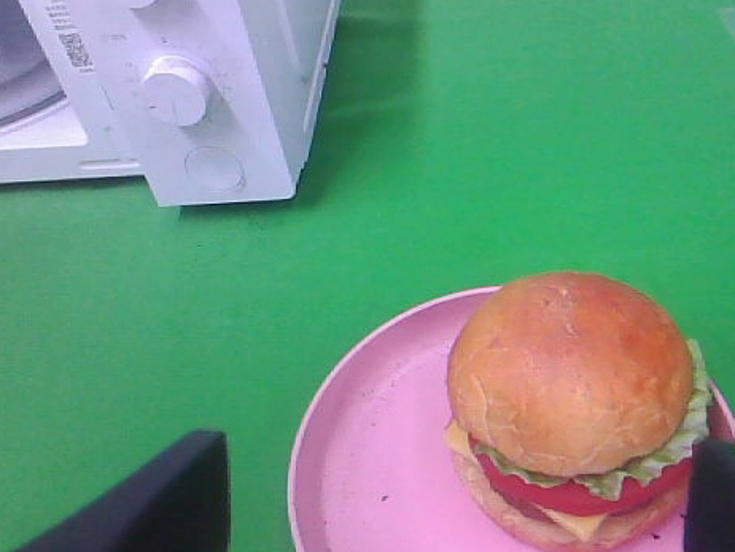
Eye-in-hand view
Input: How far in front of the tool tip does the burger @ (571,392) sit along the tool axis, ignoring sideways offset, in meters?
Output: roughly 0.185 m
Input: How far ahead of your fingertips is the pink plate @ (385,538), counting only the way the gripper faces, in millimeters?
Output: roughly 215 mm
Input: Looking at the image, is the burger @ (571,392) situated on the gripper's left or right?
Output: right
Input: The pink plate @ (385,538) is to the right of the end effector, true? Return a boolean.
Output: false
